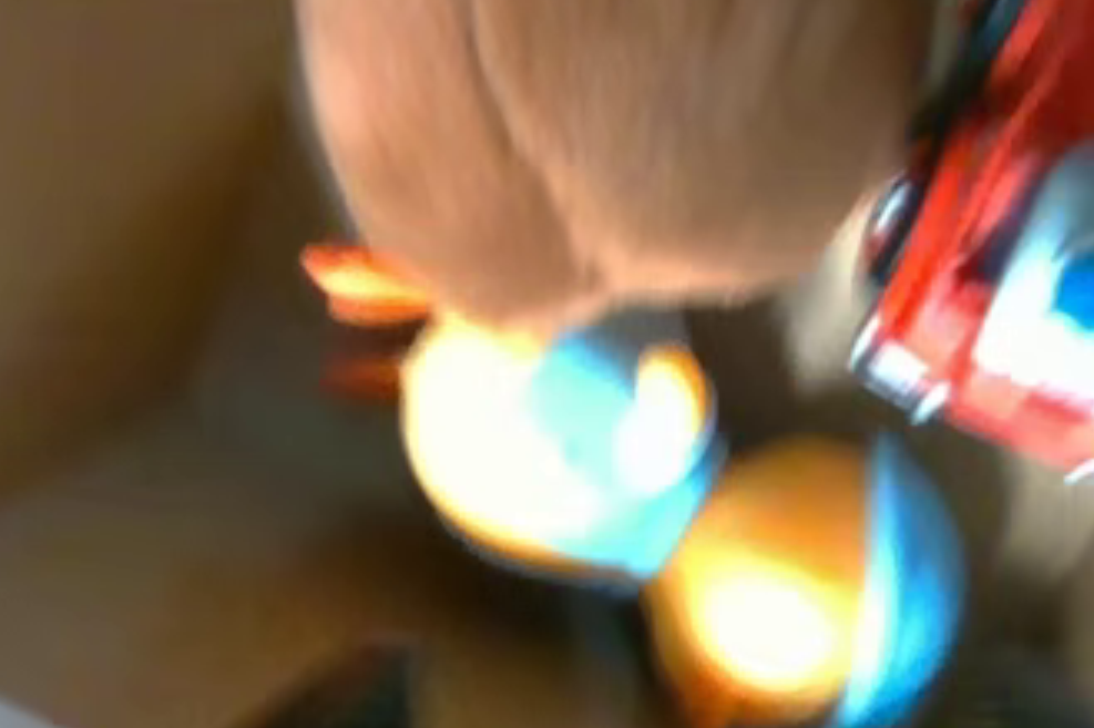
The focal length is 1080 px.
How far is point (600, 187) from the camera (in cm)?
13.3
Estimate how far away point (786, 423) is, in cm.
21.4
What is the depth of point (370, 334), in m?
0.217
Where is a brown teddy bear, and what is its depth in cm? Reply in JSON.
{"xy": [613, 21], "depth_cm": 12.4}
